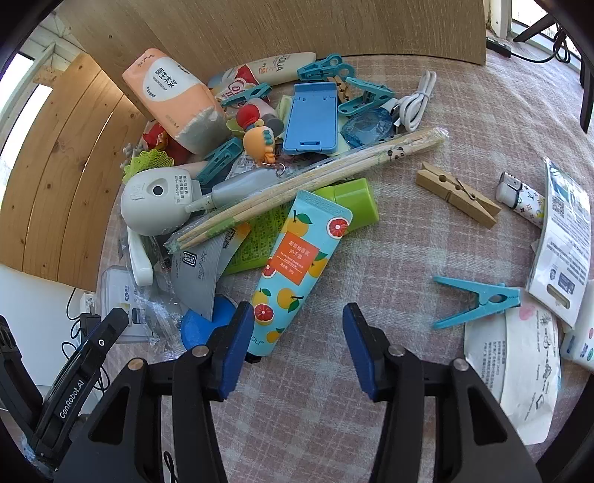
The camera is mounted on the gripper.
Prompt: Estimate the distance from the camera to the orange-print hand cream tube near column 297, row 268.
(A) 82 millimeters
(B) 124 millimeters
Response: (B) 124 millimeters

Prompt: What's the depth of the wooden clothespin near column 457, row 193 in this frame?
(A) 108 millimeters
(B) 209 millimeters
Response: (A) 108 millimeters

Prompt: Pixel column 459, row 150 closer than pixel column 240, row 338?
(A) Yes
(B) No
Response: (B) No

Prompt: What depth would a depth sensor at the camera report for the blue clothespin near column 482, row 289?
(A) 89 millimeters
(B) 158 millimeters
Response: (A) 89 millimeters

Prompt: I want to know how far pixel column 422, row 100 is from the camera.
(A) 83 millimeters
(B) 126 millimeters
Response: (B) 126 millimeters

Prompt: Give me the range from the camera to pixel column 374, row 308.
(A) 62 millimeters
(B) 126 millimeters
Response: (B) 126 millimeters

